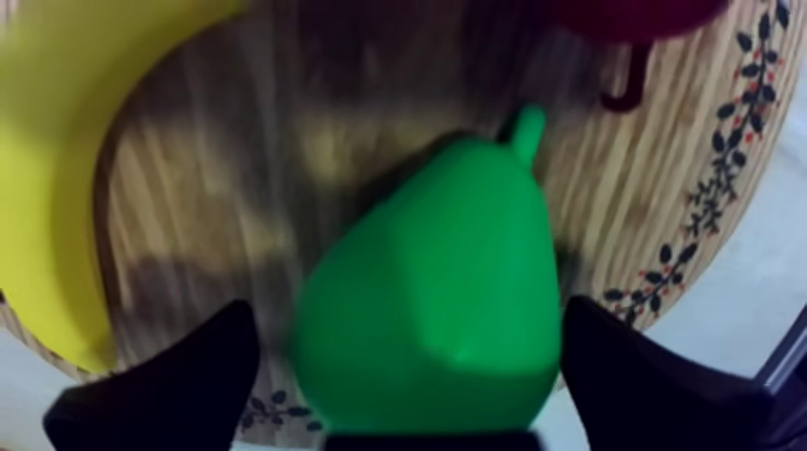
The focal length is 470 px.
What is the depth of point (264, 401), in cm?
17.0
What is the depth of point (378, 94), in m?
0.12
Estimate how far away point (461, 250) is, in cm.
10.3
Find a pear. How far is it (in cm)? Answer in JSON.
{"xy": [438, 306], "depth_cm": 9.8}
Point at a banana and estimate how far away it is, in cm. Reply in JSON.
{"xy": [61, 180], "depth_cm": 9.4}
